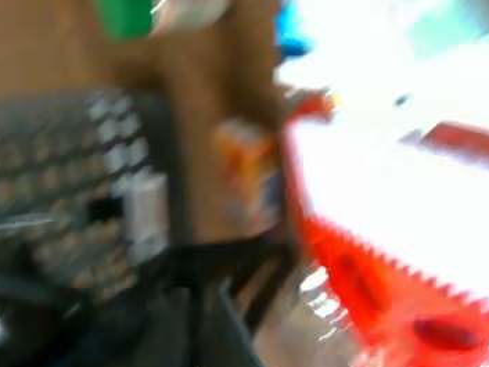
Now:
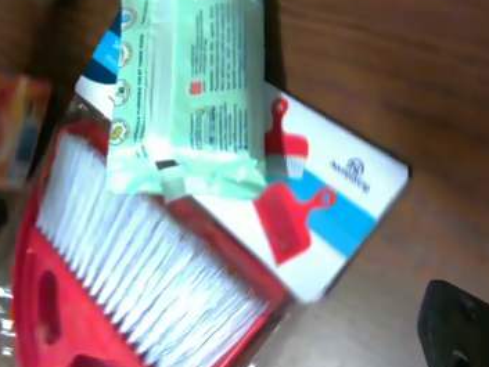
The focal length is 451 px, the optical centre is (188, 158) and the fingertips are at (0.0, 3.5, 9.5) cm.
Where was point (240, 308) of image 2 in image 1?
out of view
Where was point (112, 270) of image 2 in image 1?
[406, 232]
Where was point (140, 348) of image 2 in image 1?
[471, 297]
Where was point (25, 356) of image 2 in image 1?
[365, 332]
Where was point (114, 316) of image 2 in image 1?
[422, 274]
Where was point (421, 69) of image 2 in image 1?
out of view
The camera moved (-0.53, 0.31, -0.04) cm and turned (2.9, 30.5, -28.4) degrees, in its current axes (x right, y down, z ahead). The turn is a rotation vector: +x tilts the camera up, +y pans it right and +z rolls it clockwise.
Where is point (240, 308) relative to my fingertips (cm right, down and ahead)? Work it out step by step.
In image 1: out of view, so can't triangulate
Estimated depth ≈ 18.4 cm
Right of the camera = (x - centre x) * depth / focal length = (240 - 188) * 18.4 / 451 = 2.1 cm
Down from the camera = (y - centre y) * depth / focal length = (308 - 158) * 18.4 / 451 = 6.1 cm
Offset = (right, down, depth) - fingertips = (2.1, 6.1, 18.4) - (0.0, 3.5, 9.5) = (2.1, 2.6, 8.9) cm
Between the fingers? no
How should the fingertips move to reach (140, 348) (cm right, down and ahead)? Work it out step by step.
In image 1: (471, 297)
Lens distortion: too large to triangulate
Estimated depth ≈ 20.8 cm
Right of the camera = (x - centre x) * depth / focal length = (140 - 188) * 20.8 / 451 = -2.2 cm
Down from the camera = (y - centre y) * depth / focal length = (348 - 158) * 20.8 / 451 = 8.8 cm
Offset = (right, down, depth) - fingertips = (-2.2, 8.8, 20.8) - (0.0, 3.5, 9.5) = (-2.2, 5.3, 11.3) cm
Between the fingers? no
